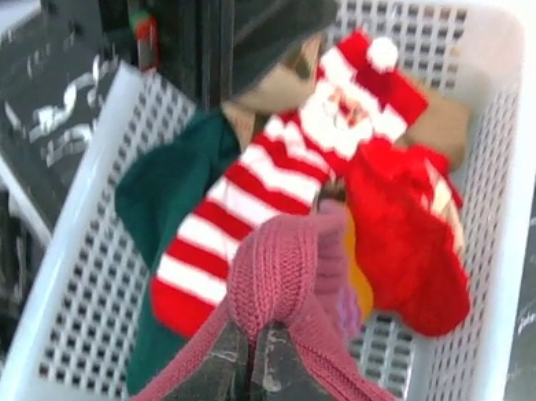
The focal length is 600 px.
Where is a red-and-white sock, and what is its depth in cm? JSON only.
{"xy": [363, 107], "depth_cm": 41.5}
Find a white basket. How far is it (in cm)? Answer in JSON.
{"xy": [468, 26], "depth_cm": 38.4}
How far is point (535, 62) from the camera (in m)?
0.344
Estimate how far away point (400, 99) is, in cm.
41.1
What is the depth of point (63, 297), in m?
0.353
